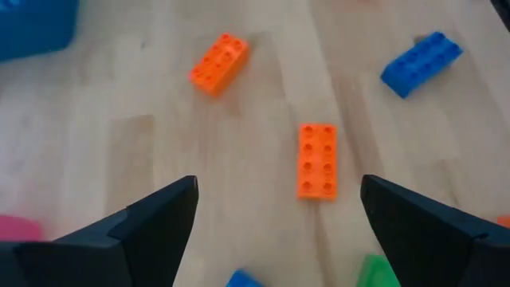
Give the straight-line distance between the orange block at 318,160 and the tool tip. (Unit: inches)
4.5 inches
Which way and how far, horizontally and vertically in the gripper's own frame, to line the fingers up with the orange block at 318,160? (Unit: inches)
right 1.6 inches; down 1.2 inches
